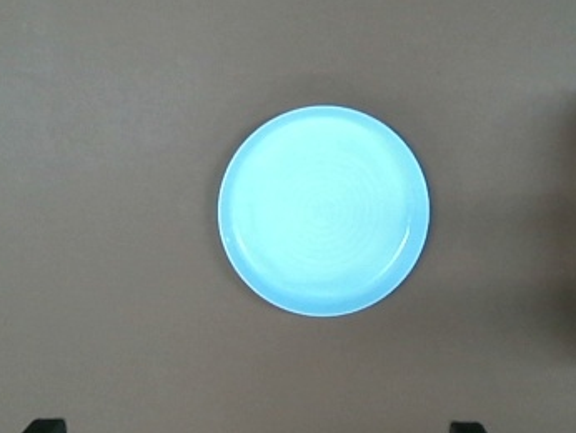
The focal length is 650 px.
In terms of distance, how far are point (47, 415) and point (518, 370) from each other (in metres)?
0.444

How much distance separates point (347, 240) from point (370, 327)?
0.085 metres

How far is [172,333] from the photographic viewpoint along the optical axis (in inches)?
23.60

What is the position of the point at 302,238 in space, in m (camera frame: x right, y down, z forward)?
(0.013, 0.020, 0.587)

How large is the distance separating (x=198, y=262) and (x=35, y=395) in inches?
7.83

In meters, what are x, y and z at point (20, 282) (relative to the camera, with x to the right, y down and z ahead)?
(-0.245, 0.060, 0.594)

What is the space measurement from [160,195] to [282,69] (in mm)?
158

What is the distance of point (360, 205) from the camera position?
583mm

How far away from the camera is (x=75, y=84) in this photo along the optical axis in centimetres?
57.7

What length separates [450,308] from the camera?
0.597m

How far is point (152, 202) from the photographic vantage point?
0.588 meters

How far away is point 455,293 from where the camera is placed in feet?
1.955

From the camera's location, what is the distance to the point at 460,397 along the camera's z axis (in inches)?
23.82

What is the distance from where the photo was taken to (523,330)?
23.58 inches

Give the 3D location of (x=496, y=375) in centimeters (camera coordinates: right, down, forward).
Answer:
(19.7, 15.0, 60.3)

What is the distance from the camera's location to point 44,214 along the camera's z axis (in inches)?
23.16

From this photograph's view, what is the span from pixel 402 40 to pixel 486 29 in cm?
7.7

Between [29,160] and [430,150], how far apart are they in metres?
0.363
